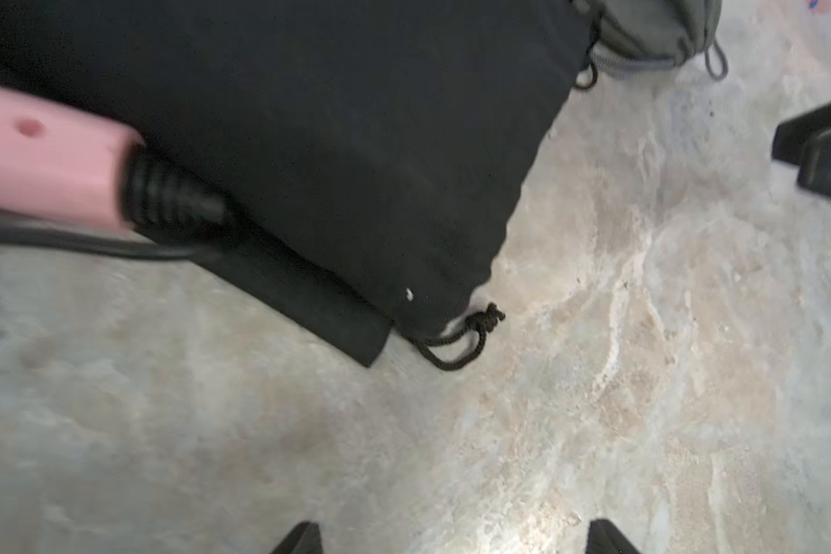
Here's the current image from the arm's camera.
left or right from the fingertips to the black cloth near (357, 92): left
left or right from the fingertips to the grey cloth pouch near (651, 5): right
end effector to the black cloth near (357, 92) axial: 8.6 cm
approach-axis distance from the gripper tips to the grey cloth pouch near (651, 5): 23.6 cm
